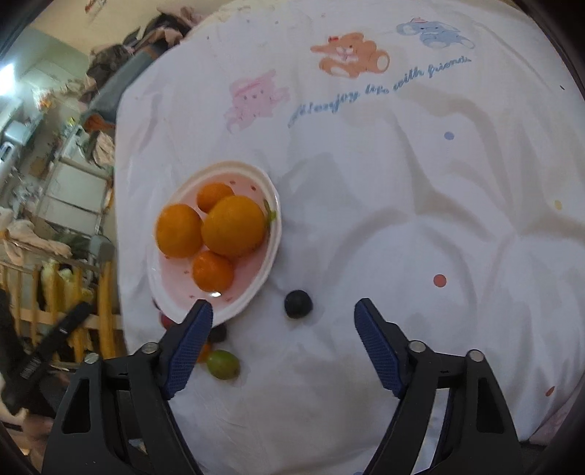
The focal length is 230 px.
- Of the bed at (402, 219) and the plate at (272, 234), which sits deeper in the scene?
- the plate
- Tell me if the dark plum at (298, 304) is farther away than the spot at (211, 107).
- no
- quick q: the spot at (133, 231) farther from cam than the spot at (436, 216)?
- yes
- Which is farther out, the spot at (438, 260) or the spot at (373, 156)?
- the spot at (373, 156)
